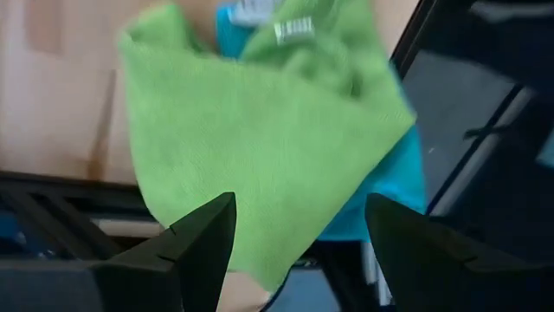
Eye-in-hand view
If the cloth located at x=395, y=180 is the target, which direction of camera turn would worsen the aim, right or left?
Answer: left
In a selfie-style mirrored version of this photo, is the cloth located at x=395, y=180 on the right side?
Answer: no
